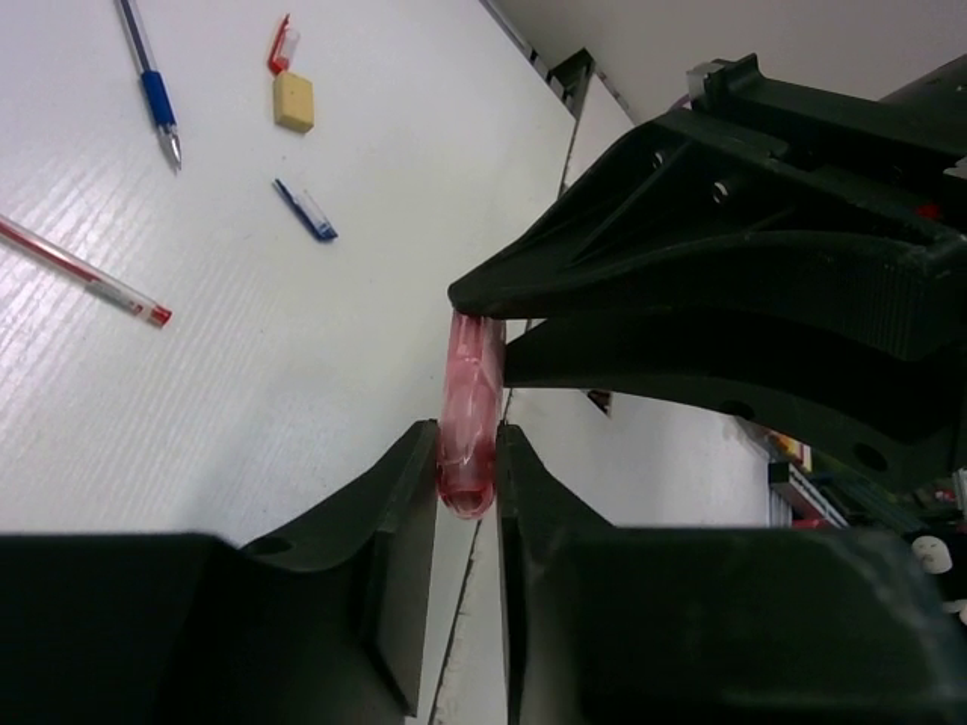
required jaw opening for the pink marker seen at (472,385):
1.4cm
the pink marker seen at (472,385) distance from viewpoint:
15.3cm
